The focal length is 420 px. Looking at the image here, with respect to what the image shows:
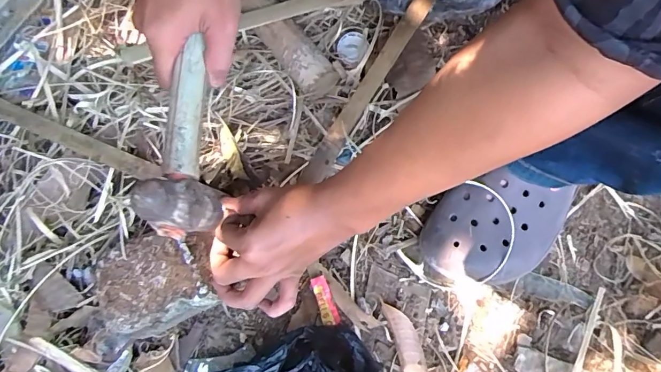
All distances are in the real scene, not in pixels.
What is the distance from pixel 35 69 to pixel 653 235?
0.73 m

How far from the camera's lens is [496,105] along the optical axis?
0.24 m

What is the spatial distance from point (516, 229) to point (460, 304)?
0.323ft

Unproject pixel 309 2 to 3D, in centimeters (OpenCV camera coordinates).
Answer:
(-2.4, -21.0, 48.6)

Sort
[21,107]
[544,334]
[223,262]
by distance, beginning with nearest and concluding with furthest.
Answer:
[223,262]
[544,334]
[21,107]

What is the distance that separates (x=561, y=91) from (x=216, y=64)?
23.0 cm

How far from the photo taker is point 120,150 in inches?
17.77

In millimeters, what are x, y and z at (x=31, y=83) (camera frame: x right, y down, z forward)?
(-358, -123, 508)

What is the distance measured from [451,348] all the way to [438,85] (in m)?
0.28

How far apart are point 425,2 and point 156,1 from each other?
12.02 inches

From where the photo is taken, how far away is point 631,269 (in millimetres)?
440

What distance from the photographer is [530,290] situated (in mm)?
438

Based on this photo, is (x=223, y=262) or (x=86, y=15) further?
(x=86, y=15)

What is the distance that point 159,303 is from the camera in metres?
0.40

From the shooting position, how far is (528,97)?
23.0cm

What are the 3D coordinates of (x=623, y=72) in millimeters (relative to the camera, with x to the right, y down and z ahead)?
(137, -53, 198)

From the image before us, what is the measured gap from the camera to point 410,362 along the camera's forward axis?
0.42 m

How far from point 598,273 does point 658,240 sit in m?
0.08

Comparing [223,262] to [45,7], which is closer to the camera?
[223,262]

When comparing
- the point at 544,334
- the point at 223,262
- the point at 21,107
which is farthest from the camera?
the point at 21,107

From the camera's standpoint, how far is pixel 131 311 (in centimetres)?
39.0

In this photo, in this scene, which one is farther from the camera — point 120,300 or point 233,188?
point 233,188

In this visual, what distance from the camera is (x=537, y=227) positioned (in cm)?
41.5
